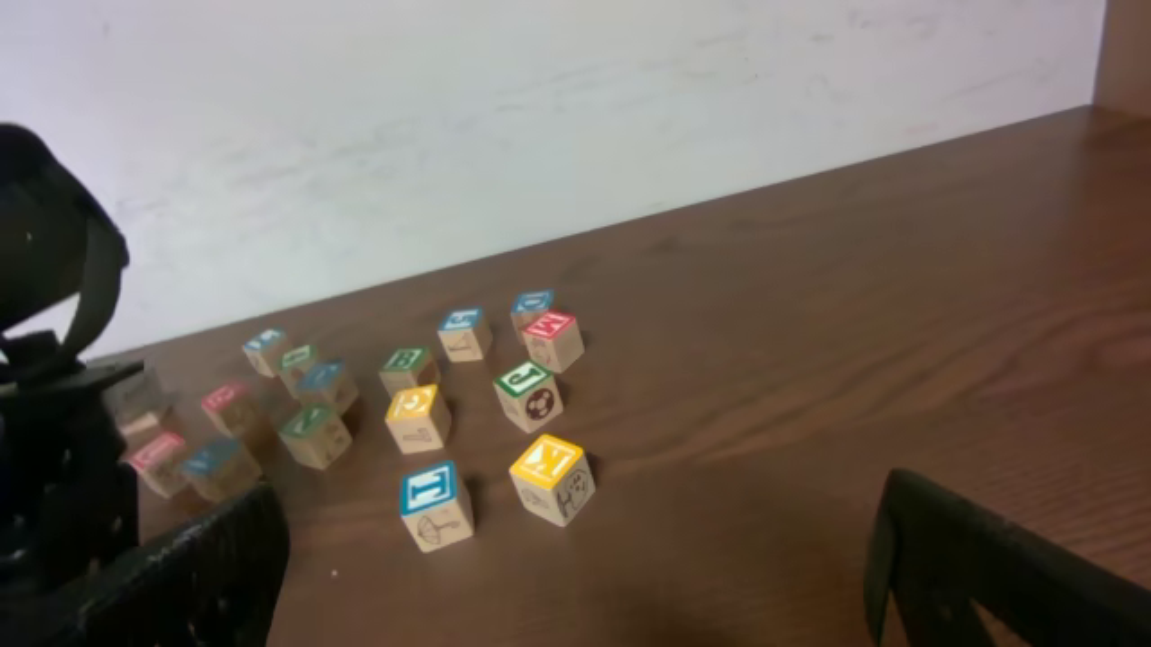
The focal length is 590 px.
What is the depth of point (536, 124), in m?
0.569
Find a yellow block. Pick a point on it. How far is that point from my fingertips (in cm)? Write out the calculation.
Where the fingertips would meet: pixel (568, 535), depth ≈ 9.5 cm
Yellow block: pixel (553, 455), depth ≈ 30.3 cm
Ahead = object depth - fingertip depth = 30.3 - 9.5 = 20.8 cm
Right of the fingertips ≈ -0.9 cm
Down from the fingertips ≈ 3.5 cm
Total distance = sqrt(ahead^2 + right^2 + down^2) = sqrt(20.8^2 + (-0.9)^2 + 3.5^2) = 21.1 cm
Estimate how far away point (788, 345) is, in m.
0.382
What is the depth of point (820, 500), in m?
0.278
